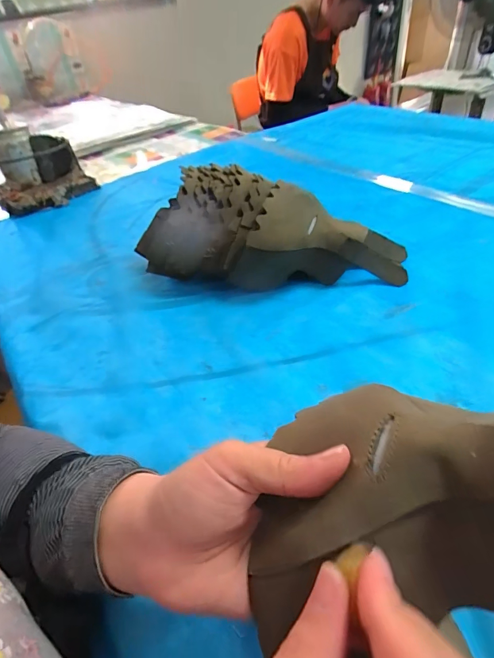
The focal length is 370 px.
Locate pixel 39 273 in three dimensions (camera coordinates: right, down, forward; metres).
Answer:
(-0.354, -0.096, 0.628)

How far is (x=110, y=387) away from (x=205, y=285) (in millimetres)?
204

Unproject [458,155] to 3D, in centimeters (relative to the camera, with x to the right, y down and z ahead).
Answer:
(52.6, -43.3, 91.7)

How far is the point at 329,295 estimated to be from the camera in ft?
1.645

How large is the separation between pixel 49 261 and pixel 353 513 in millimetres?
670

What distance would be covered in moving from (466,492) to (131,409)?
32.3 centimetres

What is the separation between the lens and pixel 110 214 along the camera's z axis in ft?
2.619

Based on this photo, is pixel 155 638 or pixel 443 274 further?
pixel 443 274

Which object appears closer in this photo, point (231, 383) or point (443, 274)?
point (231, 383)

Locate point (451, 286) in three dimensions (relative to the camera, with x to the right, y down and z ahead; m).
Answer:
(0.279, -0.058, 0.502)

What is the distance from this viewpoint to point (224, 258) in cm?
49.0

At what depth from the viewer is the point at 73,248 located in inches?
27.00

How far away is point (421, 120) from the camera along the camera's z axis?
1.180 m

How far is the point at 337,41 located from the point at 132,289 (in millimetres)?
2540

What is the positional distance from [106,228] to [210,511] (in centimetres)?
70.2

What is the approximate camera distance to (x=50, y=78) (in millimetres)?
2102

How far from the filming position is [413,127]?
1151 mm

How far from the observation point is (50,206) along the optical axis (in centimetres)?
84.3

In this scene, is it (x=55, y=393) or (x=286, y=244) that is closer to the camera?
(x=55, y=393)

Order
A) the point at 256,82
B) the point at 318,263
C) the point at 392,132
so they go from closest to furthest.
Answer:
1. the point at 318,263
2. the point at 392,132
3. the point at 256,82

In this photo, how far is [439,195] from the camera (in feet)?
2.457

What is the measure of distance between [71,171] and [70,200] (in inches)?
4.71

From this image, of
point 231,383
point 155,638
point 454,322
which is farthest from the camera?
point 454,322
